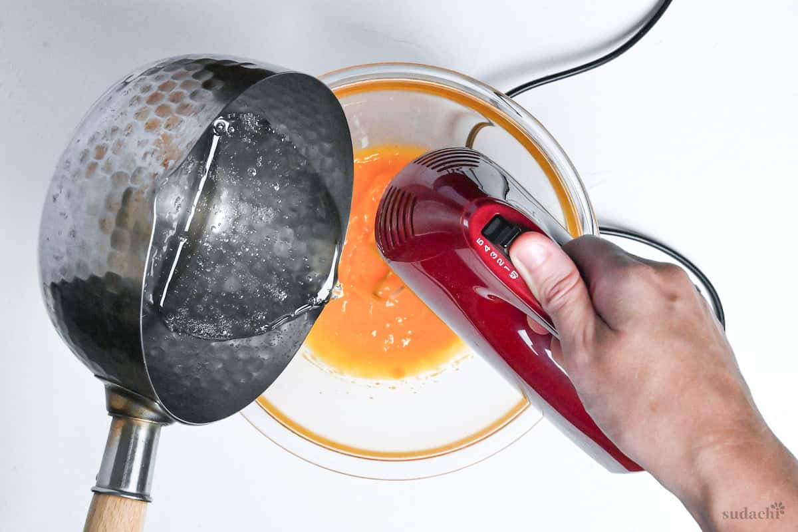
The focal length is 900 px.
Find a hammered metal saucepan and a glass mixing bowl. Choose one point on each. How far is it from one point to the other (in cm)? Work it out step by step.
Hammered metal saucepan: pixel (192, 241), depth ≈ 44.8 cm
Glass mixing bowl: pixel (467, 383), depth ≈ 52.0 cm
Offset across the image ≈ 16.4 cm
Depth offset = 52.0 − 44.8 = 7.2 cm
Straight-line distance = √(offset across the image² + depth offset²) = √(16.4² + 7.2²) = 17.9 cm
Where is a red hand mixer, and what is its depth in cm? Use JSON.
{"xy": [480, 275], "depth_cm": 42.2}
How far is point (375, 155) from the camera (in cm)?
50.8
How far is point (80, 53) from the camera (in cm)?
51.0
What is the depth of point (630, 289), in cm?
39.2
